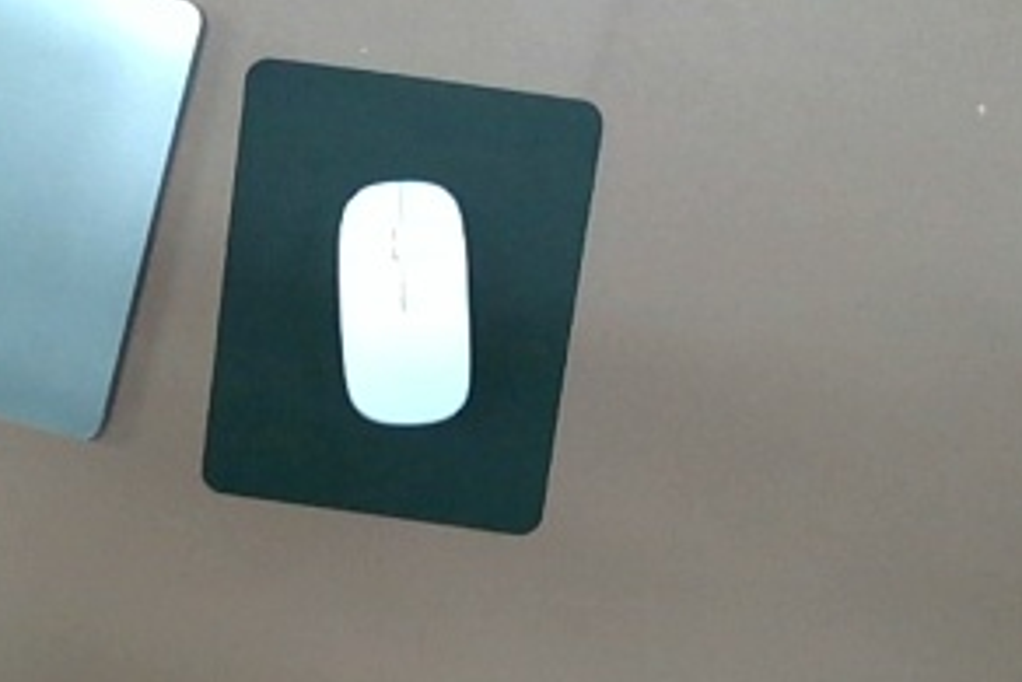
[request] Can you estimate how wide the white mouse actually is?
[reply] approx. 0.057 meters
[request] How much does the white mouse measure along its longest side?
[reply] approx. 0.111 meters
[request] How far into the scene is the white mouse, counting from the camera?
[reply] approx. 0.617 meters
